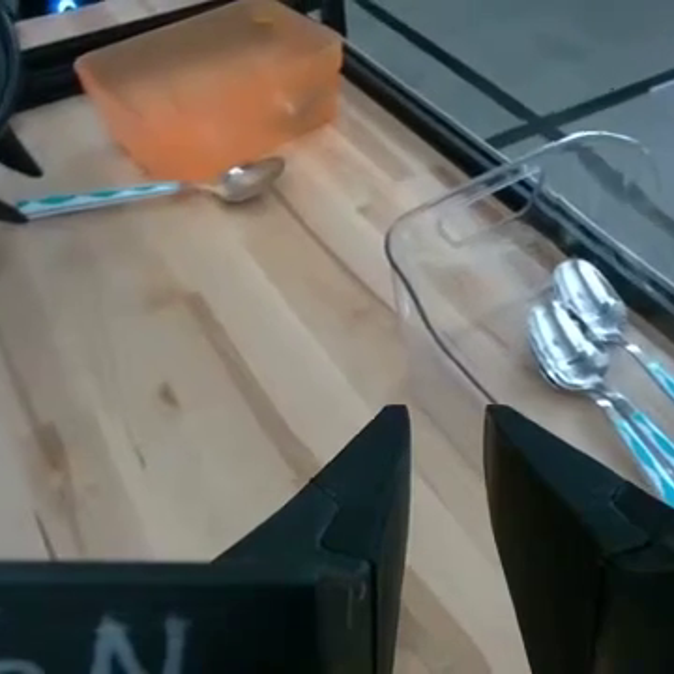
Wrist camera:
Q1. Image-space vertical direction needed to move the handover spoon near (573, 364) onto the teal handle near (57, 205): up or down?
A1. up

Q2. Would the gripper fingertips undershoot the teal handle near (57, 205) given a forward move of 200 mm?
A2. yes

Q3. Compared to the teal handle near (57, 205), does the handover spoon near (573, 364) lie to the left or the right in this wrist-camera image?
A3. right

